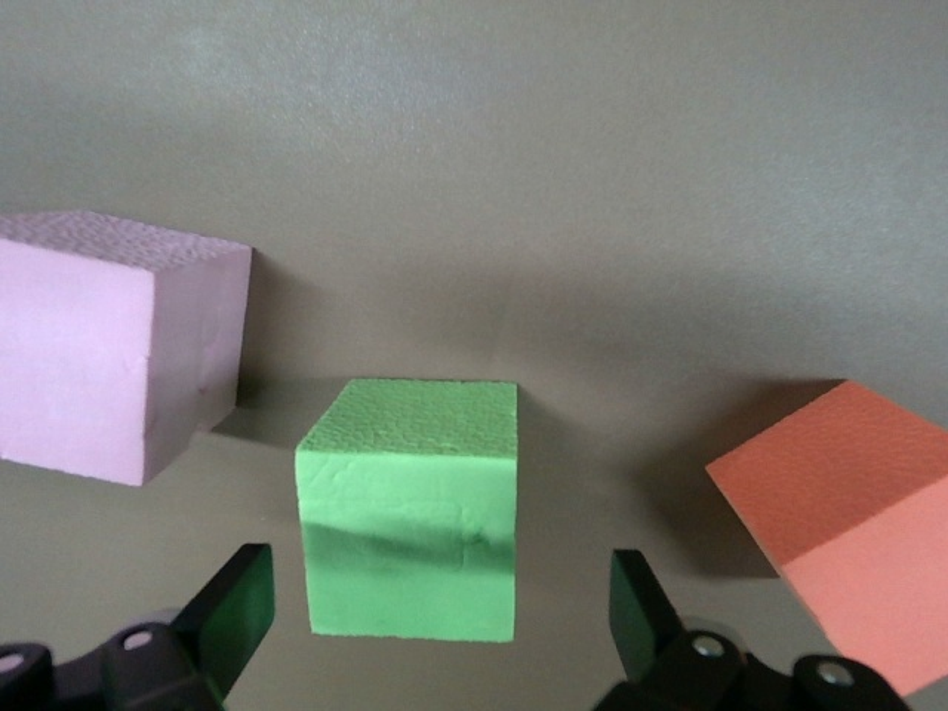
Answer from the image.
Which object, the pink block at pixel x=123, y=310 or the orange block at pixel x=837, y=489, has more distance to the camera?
The orange block

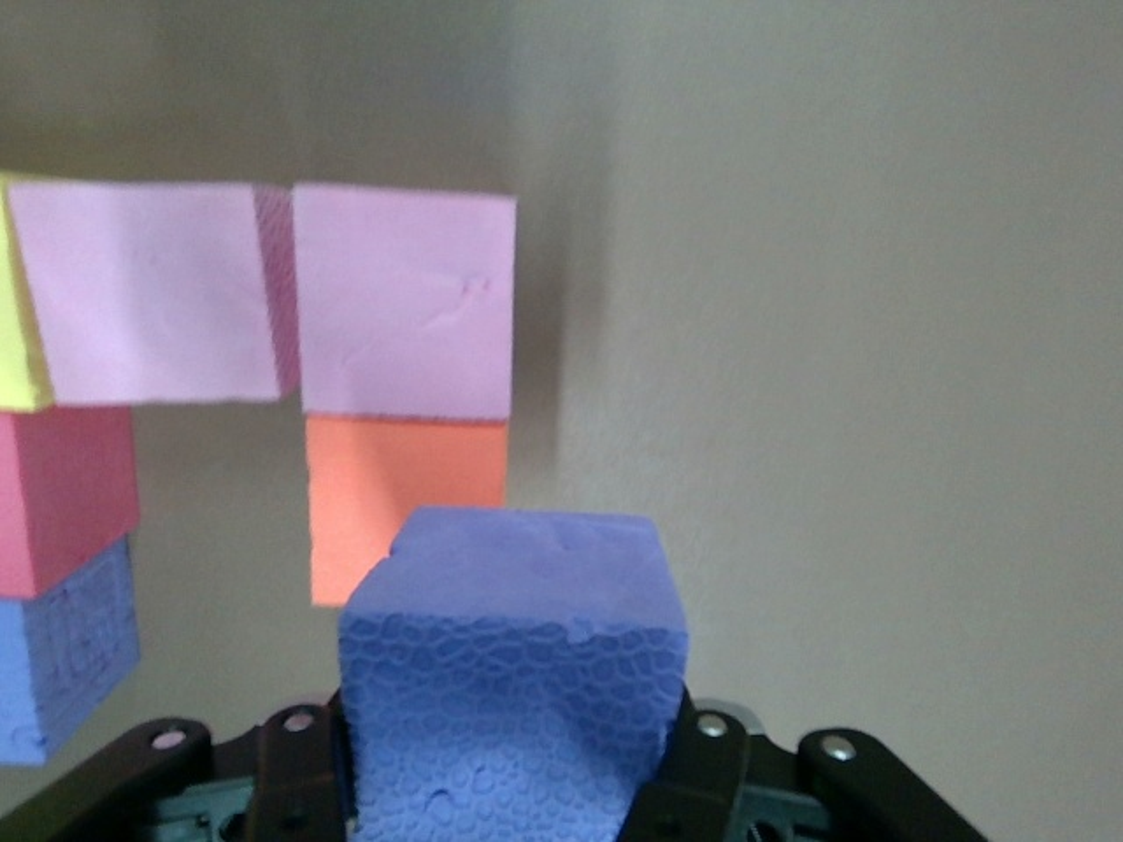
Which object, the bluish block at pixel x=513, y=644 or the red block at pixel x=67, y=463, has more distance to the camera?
The red block

